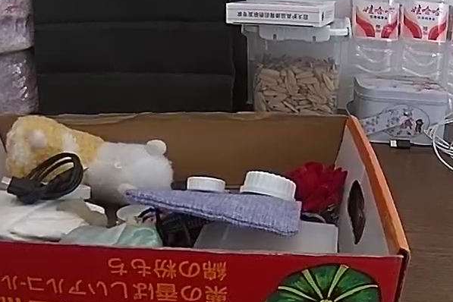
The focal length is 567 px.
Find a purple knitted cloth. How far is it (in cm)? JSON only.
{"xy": [212, 209], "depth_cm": 30.4}
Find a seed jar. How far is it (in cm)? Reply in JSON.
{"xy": [296, 73], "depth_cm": 60.2}
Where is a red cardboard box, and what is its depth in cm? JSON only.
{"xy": [106, 297], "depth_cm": 28.9}
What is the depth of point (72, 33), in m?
0.66
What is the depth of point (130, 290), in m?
0.28
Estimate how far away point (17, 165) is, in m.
0.41
